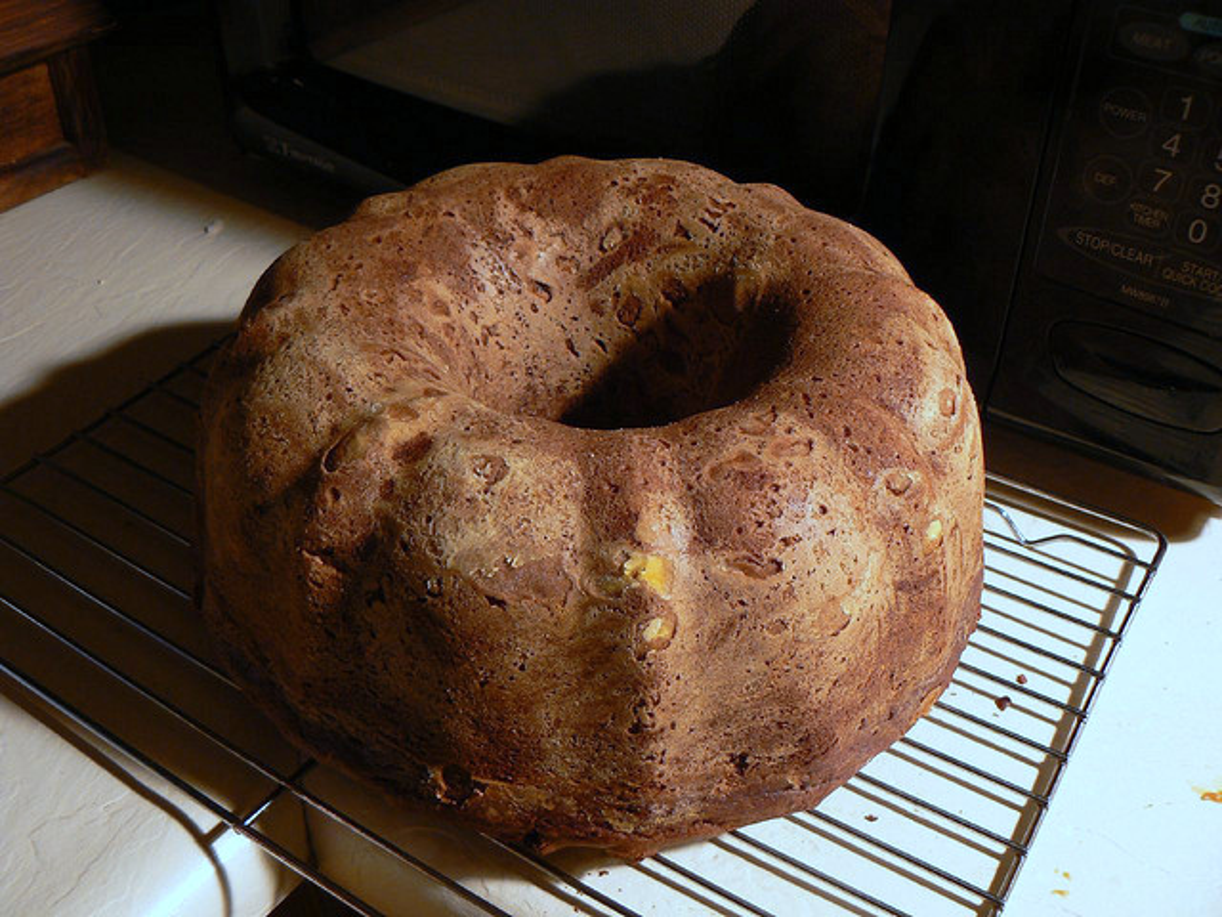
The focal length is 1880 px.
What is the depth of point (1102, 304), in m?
0.70
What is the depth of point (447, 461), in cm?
58.2
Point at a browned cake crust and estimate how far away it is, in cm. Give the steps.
Location: (594, 497)
Edges: (199, 474), (978, 526)
Apparent span = √((978 - 199)² + (526 - 474)²) = 781 px
True span ≈ 25.0 cm
Distance from the camera = focal length × true span / apparent span = 1880 × 25.0 / 781 = 60.2 cm
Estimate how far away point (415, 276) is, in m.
0.66
